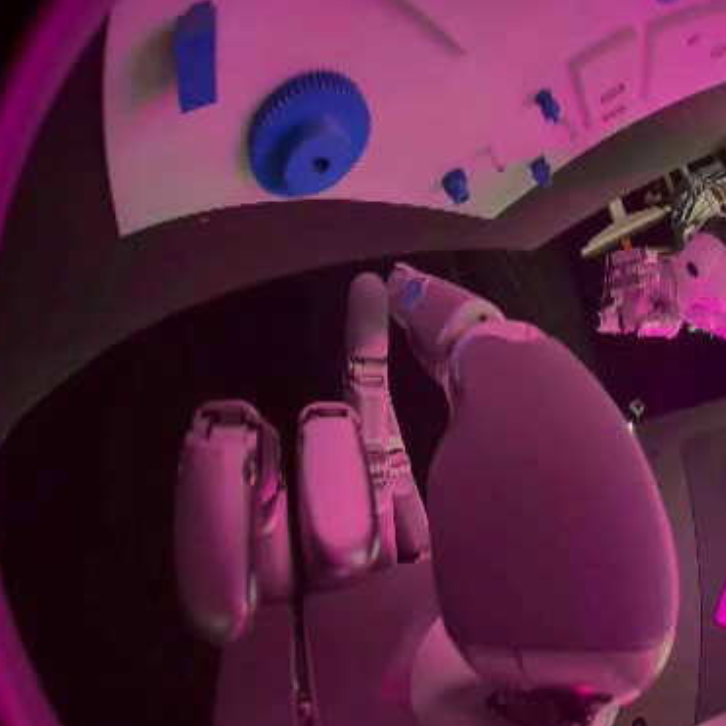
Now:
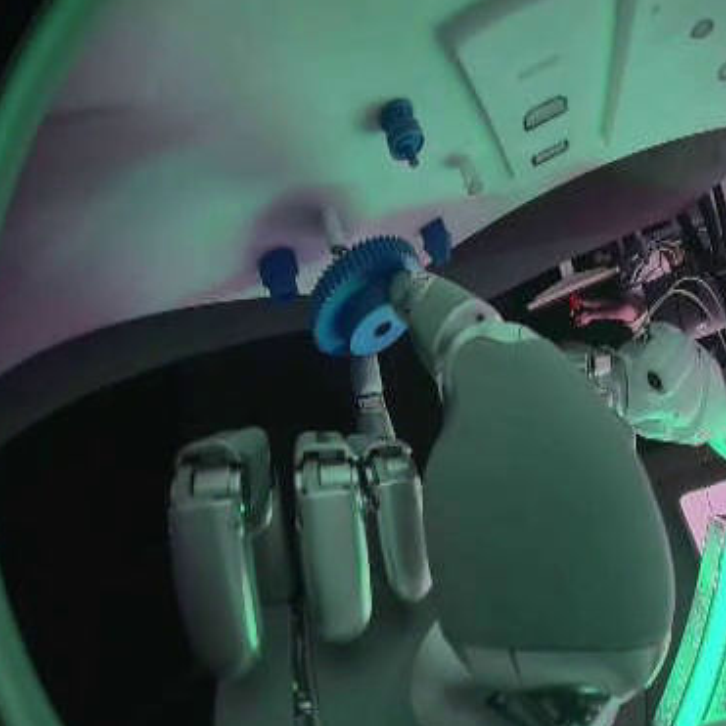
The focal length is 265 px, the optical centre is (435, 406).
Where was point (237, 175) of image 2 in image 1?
[469, 115]
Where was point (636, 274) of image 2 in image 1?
[687, 213]
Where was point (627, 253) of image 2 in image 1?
[676, 191]
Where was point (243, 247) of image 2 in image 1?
[445, 161]
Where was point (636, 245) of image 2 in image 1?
[684, 183]
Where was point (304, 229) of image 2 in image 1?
[476, 156]
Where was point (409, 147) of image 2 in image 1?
[553, 114]
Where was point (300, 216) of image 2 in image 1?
[479, 146]
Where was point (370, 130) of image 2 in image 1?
[530, 103]
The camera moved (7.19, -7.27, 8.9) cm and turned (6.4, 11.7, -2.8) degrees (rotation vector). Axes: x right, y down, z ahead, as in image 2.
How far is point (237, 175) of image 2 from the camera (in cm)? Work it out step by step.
Match in image 1: (469, 115)
Lens distortion: too large to triangulate
Depth ≈ 6.6 cm
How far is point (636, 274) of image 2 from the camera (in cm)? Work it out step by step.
Match in image 1: (687, 213)
Lens distortion: too large to triangulate
Depth ≈ 101.7 cm
